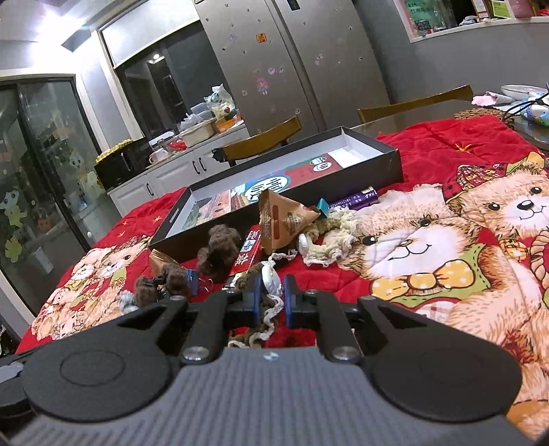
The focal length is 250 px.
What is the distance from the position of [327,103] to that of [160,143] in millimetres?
1475

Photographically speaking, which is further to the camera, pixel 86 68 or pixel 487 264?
pixel 86 68

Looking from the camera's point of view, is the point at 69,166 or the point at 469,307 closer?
the point at 469,307

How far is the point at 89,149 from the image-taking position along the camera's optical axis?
78.10 inches

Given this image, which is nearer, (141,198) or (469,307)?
(469,307)

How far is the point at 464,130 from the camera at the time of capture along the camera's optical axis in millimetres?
309

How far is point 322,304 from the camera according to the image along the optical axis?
0.087 meters

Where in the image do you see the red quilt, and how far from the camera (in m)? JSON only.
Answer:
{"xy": [446, 136], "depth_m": 0.318}

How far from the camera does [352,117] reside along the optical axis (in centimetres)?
145.5

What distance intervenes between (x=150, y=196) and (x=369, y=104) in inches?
72.38

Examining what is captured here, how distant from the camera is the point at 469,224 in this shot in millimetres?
169

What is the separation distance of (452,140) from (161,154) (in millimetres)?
2109

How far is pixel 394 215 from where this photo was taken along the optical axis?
0.228 meters

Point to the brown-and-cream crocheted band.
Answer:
(265, 313)

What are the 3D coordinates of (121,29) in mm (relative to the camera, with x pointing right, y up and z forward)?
(-1502, 1886, 1687)

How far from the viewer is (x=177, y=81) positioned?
205.7cm

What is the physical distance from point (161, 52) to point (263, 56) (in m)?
1.349

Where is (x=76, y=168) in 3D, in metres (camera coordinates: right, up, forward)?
(-1.737, 0.442, 1.756)

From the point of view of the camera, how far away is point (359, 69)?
1.328 metres
